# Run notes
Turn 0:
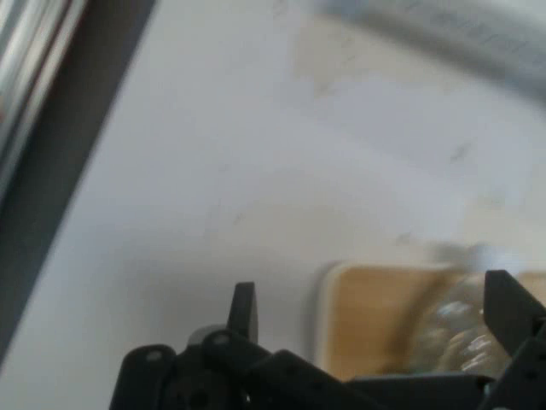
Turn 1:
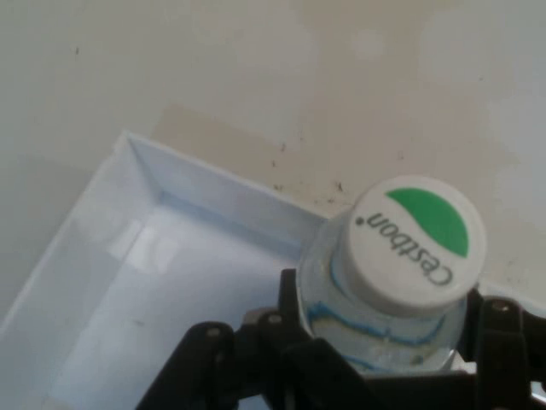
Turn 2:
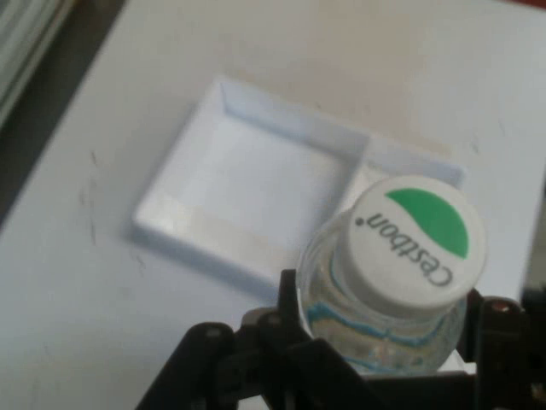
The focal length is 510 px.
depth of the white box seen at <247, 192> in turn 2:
637 mm
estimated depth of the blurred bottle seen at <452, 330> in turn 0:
329 mm
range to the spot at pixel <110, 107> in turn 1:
401 mm
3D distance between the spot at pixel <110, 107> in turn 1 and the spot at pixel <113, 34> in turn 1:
69 mm
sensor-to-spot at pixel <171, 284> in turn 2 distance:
592 mm
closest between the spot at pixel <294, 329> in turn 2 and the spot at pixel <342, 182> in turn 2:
The spot at pixel <294, 329> in turn 2
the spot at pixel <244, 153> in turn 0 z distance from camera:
400 mm
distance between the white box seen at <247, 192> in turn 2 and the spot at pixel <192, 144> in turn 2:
91 mm
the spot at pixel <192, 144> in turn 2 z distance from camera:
641 mm
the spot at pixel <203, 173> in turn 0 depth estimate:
396 mm
